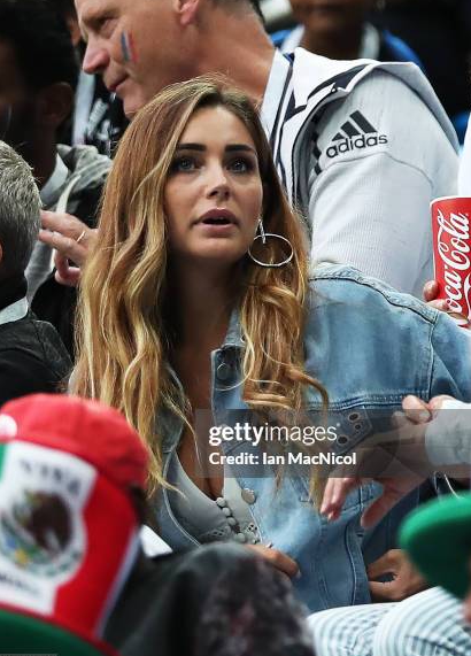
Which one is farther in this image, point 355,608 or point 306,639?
point 355,608

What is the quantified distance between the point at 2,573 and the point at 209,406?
3.59m

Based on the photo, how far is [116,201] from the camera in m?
7.75

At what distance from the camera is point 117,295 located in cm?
762

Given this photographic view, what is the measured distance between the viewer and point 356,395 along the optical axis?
716 centimetres

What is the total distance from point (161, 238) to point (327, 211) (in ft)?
3.79

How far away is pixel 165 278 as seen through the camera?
7750 mm

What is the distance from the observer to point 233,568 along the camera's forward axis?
165 inches

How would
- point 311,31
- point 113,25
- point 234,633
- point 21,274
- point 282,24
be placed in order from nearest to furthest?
point 234,633 → point 21,274 → point 113,25 → point 311,31 → point 282,24

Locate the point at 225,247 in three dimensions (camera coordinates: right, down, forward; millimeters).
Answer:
(-23, -189, 7508)

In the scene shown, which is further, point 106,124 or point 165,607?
point 106,124

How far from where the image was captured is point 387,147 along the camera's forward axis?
8.70 metres

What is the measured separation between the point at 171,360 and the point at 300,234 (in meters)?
0.50

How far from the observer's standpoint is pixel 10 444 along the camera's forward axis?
155 inches

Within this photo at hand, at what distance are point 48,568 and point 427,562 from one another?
0.46m

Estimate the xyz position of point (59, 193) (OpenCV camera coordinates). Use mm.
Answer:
(-552, -421, 10022)

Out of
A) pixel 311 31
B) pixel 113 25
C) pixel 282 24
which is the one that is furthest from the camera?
pixel 282 24

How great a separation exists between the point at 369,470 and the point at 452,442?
0.30 m

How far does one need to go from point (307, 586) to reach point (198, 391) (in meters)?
0.64

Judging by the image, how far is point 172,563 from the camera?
4266 millimetres

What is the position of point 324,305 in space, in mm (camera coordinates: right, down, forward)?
(207, -53, 7430)

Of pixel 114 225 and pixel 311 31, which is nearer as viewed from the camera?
pixel 114 225

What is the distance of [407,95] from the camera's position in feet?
29.4
